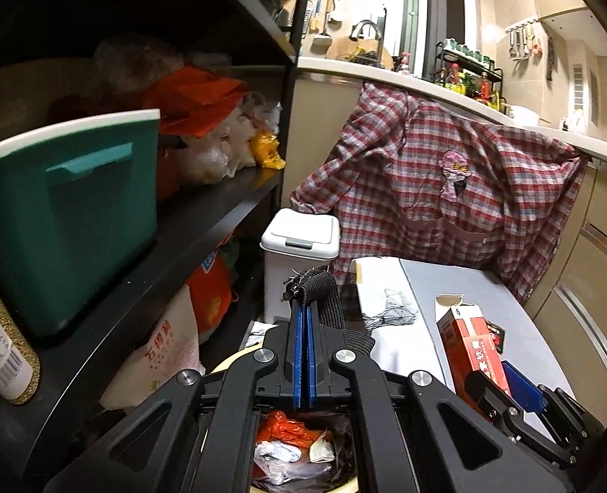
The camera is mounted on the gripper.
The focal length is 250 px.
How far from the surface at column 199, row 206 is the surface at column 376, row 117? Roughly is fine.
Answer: 535 mm
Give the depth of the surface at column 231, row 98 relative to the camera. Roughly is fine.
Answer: 400 mm
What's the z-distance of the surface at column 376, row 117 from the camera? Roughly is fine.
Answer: 612 mm
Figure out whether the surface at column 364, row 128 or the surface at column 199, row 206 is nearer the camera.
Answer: the surface at column 199, row 206
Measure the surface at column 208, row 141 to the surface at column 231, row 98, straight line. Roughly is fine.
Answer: 98 mm
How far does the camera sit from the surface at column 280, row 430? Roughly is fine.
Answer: 391 mm
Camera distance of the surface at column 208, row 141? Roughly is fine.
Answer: 433 mm
